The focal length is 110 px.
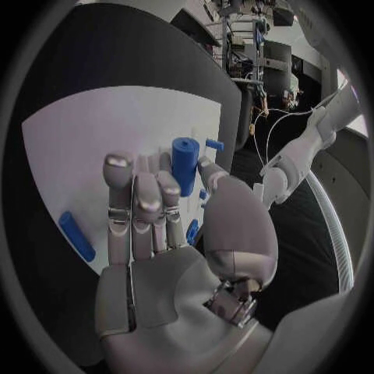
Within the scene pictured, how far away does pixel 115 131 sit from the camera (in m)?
0.083

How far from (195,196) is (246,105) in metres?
1.340

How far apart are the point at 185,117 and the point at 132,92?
0.305ft

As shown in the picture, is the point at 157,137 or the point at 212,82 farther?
the point at 212,82

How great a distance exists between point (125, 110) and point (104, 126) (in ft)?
0.080

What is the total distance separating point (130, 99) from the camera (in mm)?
84

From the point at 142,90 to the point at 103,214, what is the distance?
0.383ft

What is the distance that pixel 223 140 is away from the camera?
377 mm

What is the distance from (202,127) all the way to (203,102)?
0.044 metres

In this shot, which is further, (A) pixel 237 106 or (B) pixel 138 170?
(A) pixel 237 106

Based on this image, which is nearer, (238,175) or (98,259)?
(98,259)

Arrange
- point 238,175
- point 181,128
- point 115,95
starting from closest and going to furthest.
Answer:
point 115,95 < point 181,128 < point 238,175

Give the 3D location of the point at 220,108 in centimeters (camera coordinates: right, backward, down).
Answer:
(11.2, -27.4, -18.9)

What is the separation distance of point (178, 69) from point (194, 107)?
0.060 meters

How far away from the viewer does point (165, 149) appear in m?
0.143

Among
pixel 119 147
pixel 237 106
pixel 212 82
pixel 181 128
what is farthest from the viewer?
pixel 237 106

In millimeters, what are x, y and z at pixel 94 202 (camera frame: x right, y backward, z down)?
(-91, -84, 13)

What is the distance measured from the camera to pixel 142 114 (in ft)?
0.327

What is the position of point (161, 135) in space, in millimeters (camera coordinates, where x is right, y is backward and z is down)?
(-29, -131, -54)

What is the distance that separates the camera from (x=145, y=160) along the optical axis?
0.123 m

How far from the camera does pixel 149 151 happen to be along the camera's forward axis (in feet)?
0.405

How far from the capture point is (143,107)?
0.323ft

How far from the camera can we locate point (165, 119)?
127 millimetres
